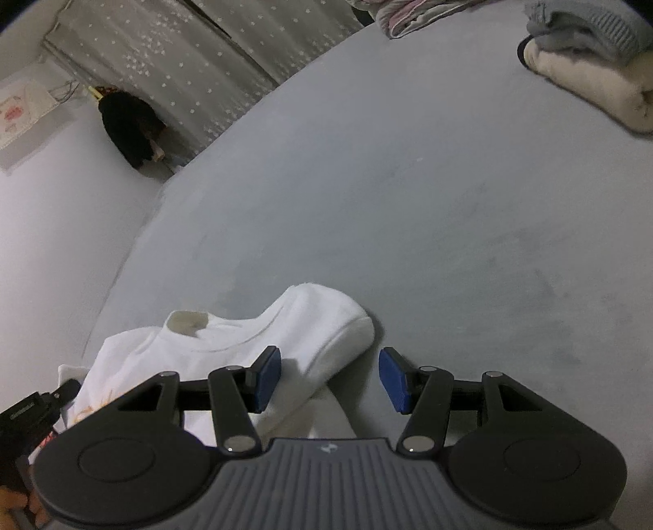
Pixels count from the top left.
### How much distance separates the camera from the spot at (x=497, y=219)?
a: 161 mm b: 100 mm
a: 161 mm

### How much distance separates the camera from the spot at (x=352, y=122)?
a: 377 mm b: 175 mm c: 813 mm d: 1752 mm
a: 377 mm

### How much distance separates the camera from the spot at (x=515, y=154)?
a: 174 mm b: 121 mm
a: 174 mm

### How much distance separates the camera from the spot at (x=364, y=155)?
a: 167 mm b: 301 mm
b: 301 mm

